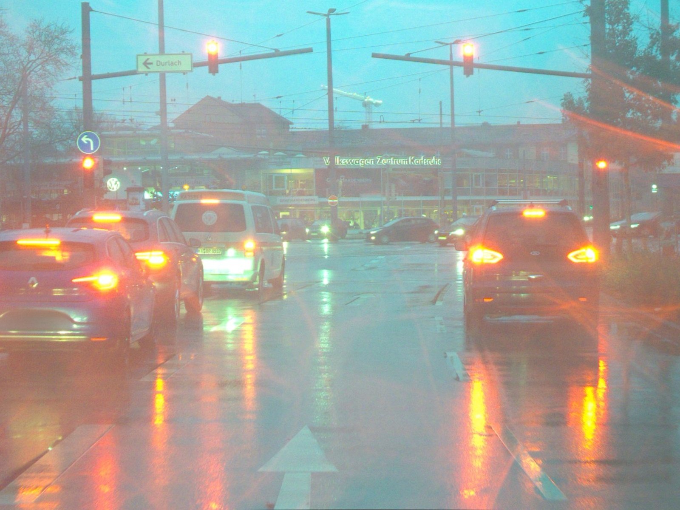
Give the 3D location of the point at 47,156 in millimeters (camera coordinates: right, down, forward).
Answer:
(-7802, -2619, 38964)

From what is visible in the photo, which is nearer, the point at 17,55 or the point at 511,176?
the point at 511,176

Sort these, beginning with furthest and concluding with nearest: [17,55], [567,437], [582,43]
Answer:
[17,55]
[567,437]
[582,43]

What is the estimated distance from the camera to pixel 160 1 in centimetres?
3888

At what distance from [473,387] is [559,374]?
115 cm

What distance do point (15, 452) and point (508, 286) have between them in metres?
7.64

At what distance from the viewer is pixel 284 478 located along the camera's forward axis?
902 cm

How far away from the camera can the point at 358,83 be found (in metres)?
39.4

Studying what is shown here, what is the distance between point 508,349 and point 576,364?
0.91 meters

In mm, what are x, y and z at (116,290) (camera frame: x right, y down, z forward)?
(-2212, 346, 14446)

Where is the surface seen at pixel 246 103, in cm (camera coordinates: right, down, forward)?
(-253, -405, 3933)

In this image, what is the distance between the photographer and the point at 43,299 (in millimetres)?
14296

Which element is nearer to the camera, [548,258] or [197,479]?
[548,258]

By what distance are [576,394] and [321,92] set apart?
21.5 metres

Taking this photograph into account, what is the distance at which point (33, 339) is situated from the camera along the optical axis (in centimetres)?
1425

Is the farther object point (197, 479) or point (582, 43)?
point (197, 479)

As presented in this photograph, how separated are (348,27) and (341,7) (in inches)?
22.8

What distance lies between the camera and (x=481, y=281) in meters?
19.5

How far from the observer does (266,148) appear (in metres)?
39.4

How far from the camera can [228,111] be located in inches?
1549

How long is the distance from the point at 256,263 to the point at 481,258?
9.73 meters

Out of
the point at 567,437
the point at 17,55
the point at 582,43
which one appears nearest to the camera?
the point at 582,43

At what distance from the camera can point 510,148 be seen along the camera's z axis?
19266 mm
